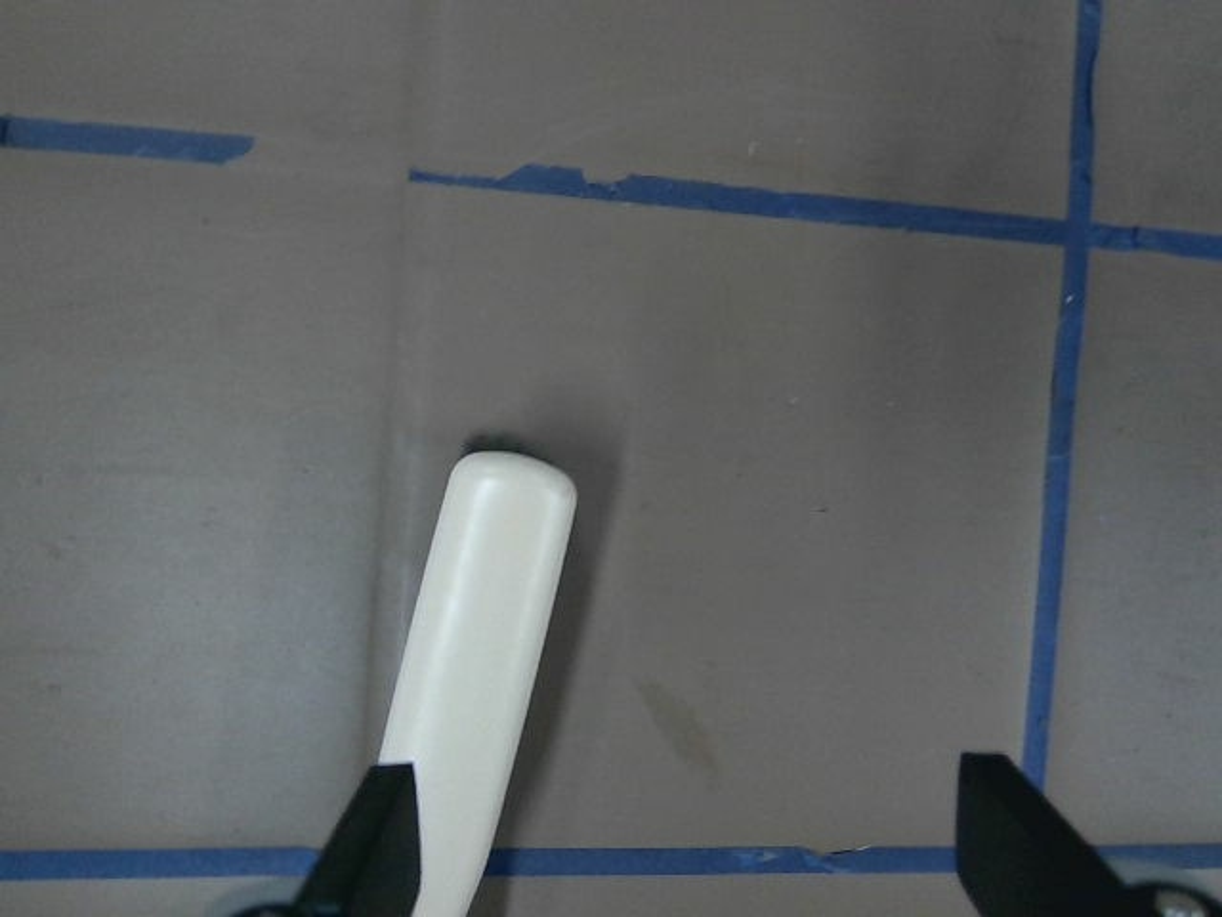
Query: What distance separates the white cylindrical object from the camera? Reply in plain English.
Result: Roughly 27.0 cm from the viewpoint.
